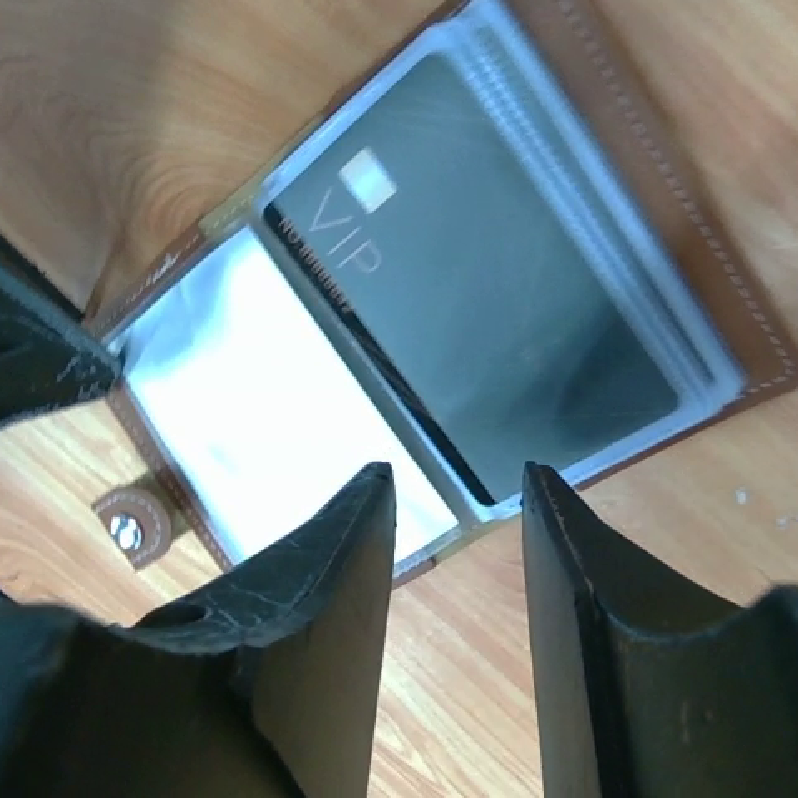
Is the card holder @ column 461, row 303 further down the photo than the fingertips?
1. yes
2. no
2
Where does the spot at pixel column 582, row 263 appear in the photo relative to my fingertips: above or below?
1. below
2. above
2
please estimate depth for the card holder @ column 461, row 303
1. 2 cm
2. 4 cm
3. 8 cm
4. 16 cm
4
